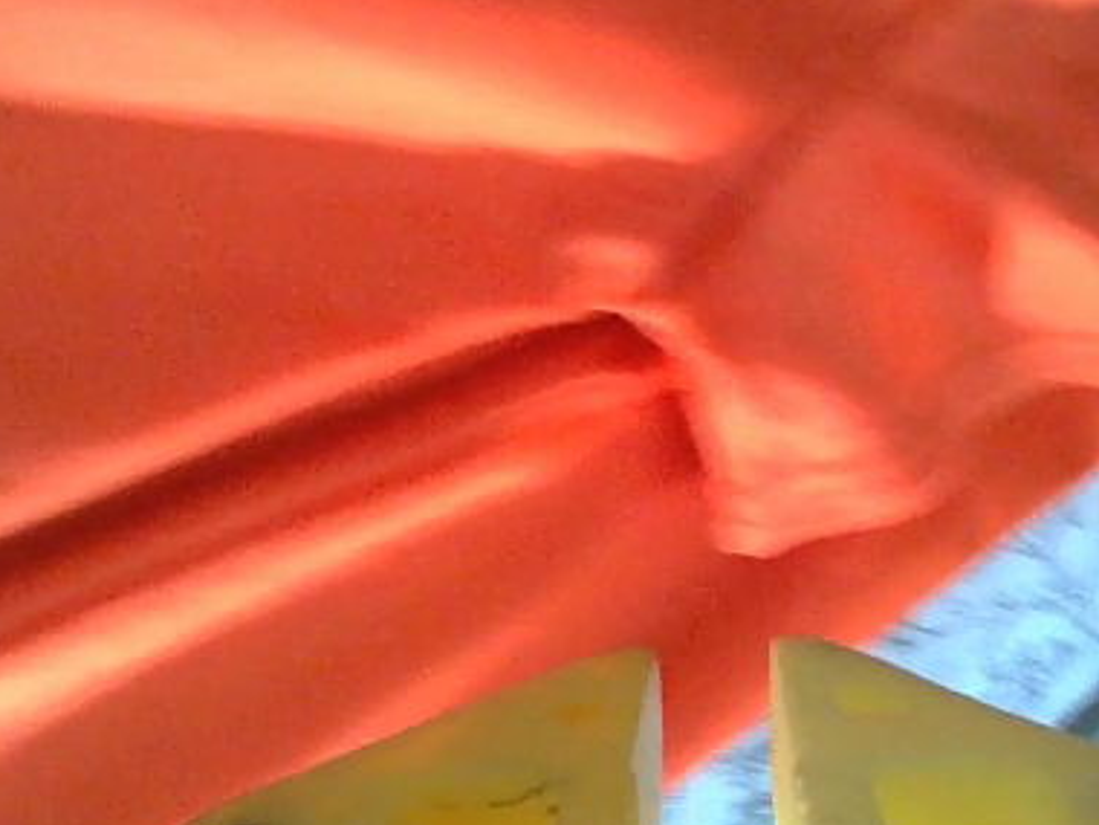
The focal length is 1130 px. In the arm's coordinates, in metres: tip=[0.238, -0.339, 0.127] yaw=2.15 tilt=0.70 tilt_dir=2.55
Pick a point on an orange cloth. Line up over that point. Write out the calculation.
Orange cloth: at (490, 140)
Spot straight below the gripper: (310, 419)
Offset right in the picture ≈ 0.028 m
Offset up in the picture ≈ 0.041 m
Picture right, in the arm's axes = (cos(yaw), sin(yaw)) = (cos(2.15), sin(2.15)) = (-0.547, 0.837)
Picture up, in the arm's axes = (-sin(yaw), cos(yaw)) = (-0.837, -0.547)
Move = offset right × picture right + offset up × picture up = 0.028 × (-0.547, 0.837) + 0.041 × (-0.837, -0.547) = (-0.050, 0.001) m
Goal = tip + move = (0.238, -0.339) + (-0.050, 0.001) = (0.188, -0.338) m
Length of the move = √((-0.050)² + 0.001²) = 0.050 m
Lined up to begin with (within 0.02 m)? 0.050 ≥ 0.02, so no
